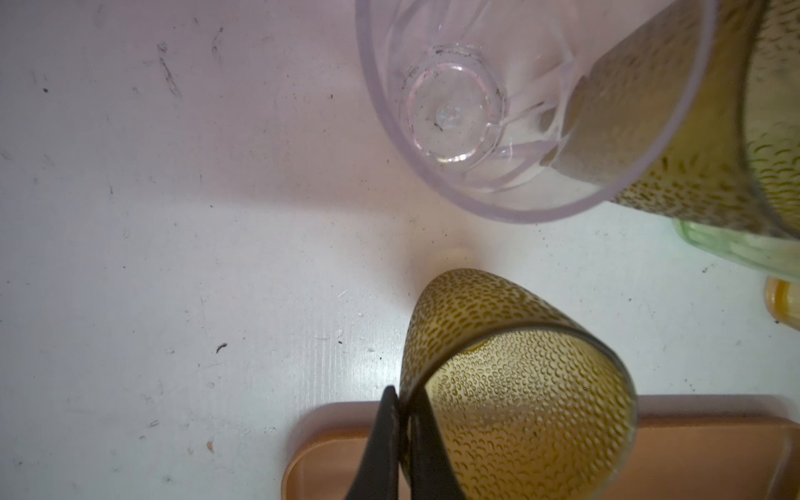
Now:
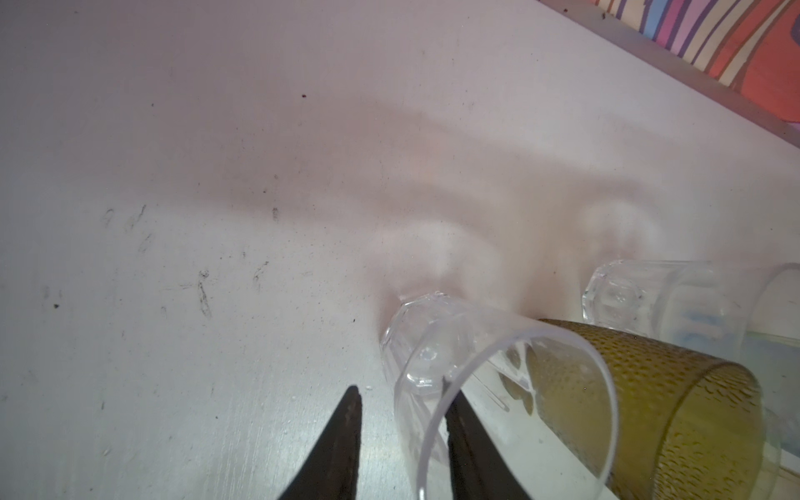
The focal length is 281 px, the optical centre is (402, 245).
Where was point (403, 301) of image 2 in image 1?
[387, 69]
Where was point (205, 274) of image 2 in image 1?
[164, 48]
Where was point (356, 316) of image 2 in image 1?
[334, 91]
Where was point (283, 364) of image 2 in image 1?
[264, 149]
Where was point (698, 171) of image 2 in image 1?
out of view
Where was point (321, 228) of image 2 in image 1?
out of view
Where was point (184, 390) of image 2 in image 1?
[175, 177]
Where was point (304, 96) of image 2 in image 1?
out of view
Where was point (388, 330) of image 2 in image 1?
[374, 107]
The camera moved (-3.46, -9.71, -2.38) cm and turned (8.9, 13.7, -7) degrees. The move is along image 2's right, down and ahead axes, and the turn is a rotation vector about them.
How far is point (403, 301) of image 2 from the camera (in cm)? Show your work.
Match in image 1: (387, 69)
Lens distortion: small, but non-square pixels can throw off triangulation
Depth ~ 17.5 cm
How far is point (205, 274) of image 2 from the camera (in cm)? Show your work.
Match in image 1: (164, 48)
Lens distortion: small, but non-square pixels can throw off triangulation
Depth ~ 14.1 cm
